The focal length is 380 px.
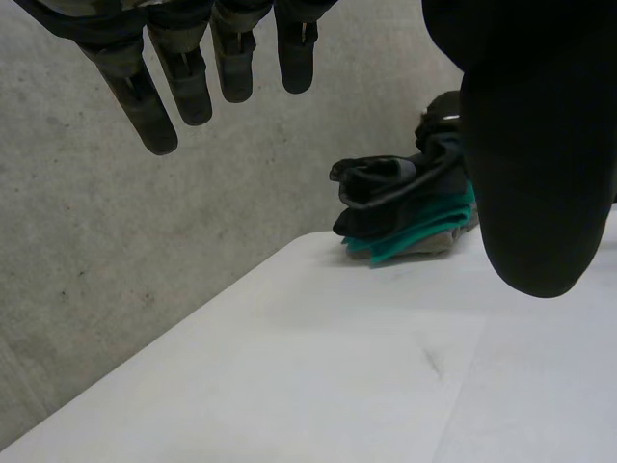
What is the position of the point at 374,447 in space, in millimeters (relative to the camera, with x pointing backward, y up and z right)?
(-318, -180, 55)

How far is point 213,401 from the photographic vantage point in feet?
1.500

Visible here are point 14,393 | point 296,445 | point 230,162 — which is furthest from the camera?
point 230,162

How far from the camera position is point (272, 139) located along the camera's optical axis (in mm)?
948

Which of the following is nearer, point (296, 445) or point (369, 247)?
point (296, 445)

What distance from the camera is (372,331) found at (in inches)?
18.82

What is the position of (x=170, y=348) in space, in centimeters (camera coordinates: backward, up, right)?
(-63.1, -19.1, -23.3)

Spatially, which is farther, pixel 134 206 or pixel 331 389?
pixel 134 206

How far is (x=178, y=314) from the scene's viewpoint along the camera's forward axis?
2.384ft

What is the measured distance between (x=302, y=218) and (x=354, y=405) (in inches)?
26.83

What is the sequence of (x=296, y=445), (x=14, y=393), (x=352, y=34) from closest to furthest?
(x=296, y=445), (x=14, y=393), (x=352, y=34)

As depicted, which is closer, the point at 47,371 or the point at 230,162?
the point at 47,371

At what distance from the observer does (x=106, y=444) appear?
1.488 ft

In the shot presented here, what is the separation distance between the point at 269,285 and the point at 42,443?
40.8cm

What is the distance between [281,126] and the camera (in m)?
0.978

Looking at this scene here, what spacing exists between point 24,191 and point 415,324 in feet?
1.905

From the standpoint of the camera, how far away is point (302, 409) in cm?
39.2

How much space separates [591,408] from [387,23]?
5.008ft

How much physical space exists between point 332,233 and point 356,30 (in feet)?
2.625

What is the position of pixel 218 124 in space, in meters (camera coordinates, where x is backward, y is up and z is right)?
(-0.827, 0.240, -0.199)

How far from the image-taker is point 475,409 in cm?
31.9

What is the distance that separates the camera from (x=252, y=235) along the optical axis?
88.0 centimetres

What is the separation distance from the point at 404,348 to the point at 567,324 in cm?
16.4
